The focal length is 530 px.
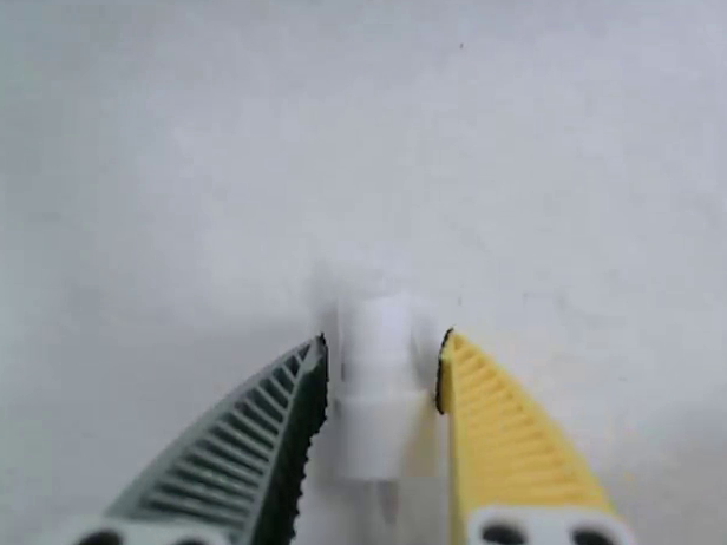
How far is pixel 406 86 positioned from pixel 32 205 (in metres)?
0.106

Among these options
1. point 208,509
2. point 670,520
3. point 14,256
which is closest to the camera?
point 208,509

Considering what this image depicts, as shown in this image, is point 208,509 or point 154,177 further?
point 154,177

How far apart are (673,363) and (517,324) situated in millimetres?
37

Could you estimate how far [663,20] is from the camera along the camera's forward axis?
0.139 m

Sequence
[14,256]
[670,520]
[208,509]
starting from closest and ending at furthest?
[208,509] → [670,520] → [14,256]

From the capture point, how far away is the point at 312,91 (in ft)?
0.472

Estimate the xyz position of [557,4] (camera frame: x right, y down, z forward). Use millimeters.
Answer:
(52, -72, 142)

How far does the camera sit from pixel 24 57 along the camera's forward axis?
0.501ft

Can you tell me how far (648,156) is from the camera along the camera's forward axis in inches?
5.26

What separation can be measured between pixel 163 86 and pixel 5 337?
7.9 centimetres

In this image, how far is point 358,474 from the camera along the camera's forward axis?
0.400 ft

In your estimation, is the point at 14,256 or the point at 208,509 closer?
the point at 208,509

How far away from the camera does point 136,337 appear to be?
0.449 feet

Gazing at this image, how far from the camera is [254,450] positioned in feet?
0.302

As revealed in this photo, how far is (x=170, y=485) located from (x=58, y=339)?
0.074 meters

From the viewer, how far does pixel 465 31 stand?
0.143m

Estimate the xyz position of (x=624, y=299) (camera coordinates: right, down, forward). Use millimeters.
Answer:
(63, 6, 129)

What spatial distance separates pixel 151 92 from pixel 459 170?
8.7 cm

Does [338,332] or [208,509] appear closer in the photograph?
[208,509]

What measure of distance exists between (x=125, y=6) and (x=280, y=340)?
4.18 inches

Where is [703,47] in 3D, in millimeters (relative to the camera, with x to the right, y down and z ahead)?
(88, -58, 137)

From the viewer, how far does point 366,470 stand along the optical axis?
0.399 ft
